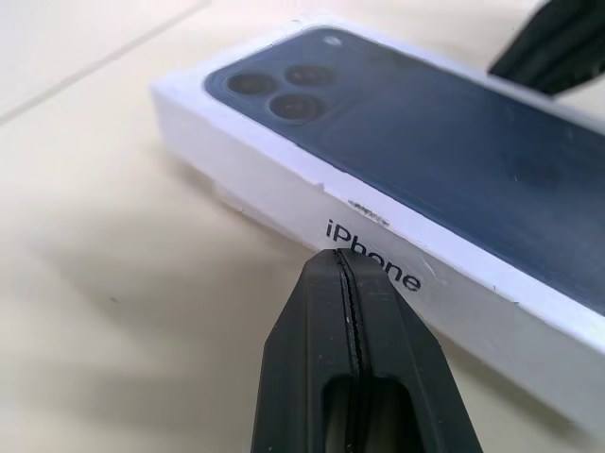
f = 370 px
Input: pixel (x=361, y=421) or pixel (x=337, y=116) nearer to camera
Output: pixel (x=361, y=421)
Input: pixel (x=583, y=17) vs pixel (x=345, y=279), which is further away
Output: pixel (x=583, y=17)
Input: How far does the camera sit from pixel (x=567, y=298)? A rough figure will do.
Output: about 79 millimeters
